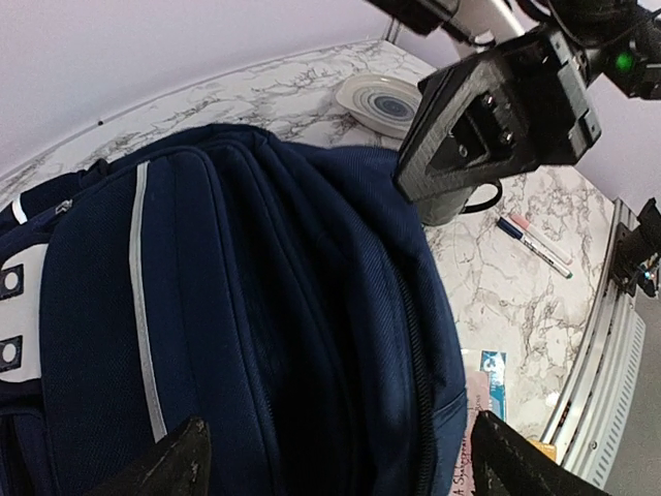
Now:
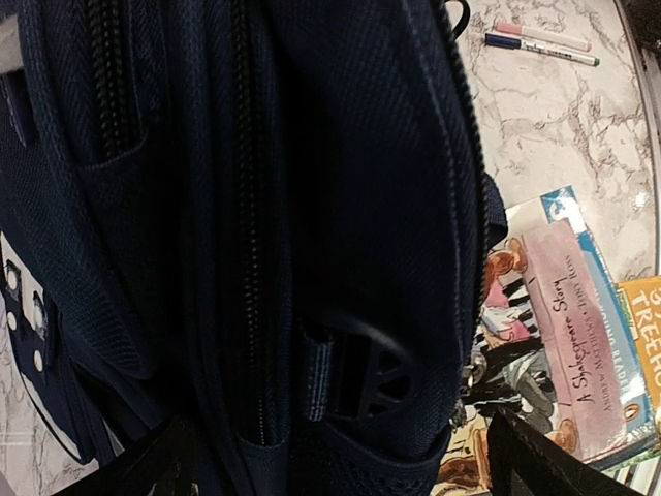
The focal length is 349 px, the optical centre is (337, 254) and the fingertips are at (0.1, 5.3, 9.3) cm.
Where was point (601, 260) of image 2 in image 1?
[504, 411]
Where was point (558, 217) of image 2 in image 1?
[487, 369]
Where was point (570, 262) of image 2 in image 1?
[479, 400]
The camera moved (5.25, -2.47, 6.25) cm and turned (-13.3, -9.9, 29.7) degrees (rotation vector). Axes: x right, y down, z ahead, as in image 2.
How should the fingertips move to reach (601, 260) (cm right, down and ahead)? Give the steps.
Same point in image 1: (504, 411)
Lens distortion: too large to triangulate
Estimated depth: about 16.6 cm
Right of the camera: about 15.7 cm
Down from the camera: about 0.4 cm
From the fingertips = (right, down, depth) - fingertips = (15.7, 0.4, 16.6) - (0.1, 5.3, 9.3) = (15.6, -4.9, 7.3) cm
Between the fingers? no
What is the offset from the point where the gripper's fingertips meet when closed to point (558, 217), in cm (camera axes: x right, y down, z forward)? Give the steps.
Same point in image 1: (487, 369)
Lens distortion: too large to triangulate
Estimated depth: about 17.4 cm
Right of the camera: about 12.8 cm
Down from the camera: about -2.2 cm
From the fingertips = (right, down, depth) - fingertips = (12.8, -2.2, 17.4) - (0.1, 5.3, 9.3) = (12.7, -7.5, 8.1) cm
Between the fingers? no
